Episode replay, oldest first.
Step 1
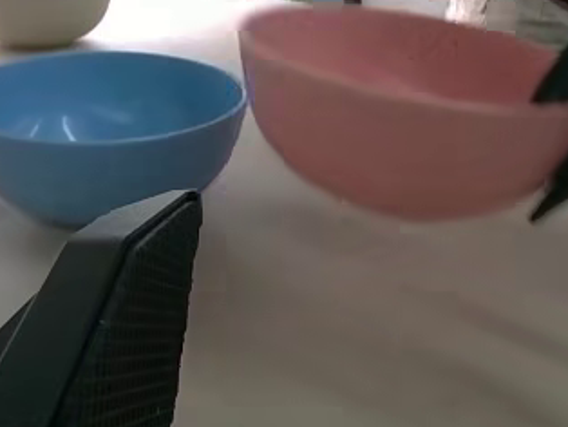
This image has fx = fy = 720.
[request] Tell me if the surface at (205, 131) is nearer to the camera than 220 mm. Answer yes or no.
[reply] no
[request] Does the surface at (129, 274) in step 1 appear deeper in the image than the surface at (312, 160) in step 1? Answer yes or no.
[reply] no
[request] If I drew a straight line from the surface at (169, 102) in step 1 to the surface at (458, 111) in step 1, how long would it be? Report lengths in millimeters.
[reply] about 212 mm
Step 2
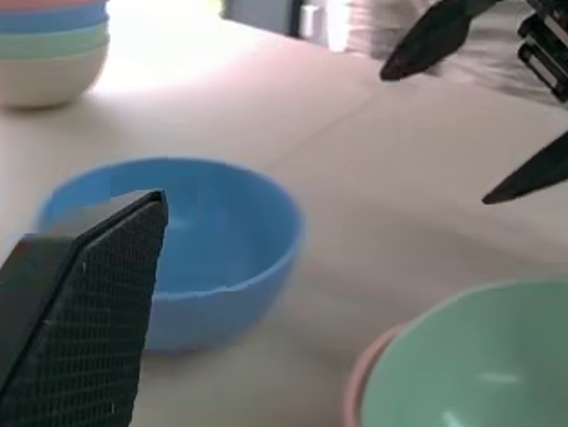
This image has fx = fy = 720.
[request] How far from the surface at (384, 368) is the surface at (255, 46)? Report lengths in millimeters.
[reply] about 573 mm
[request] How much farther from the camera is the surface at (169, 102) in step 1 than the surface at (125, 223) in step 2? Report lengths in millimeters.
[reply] 300 mm
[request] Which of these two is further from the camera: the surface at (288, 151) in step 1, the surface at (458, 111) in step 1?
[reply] the surface at (288, 151) in step 1
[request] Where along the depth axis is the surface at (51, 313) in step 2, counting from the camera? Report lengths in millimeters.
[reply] about 70 mm
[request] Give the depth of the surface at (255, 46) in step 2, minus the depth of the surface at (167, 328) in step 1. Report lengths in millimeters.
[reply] 701 mm
